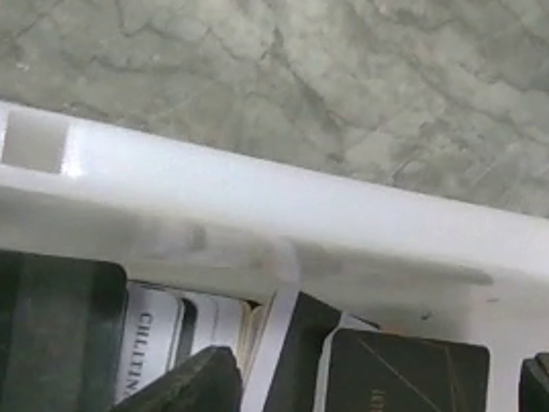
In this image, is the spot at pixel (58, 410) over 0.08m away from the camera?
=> yes
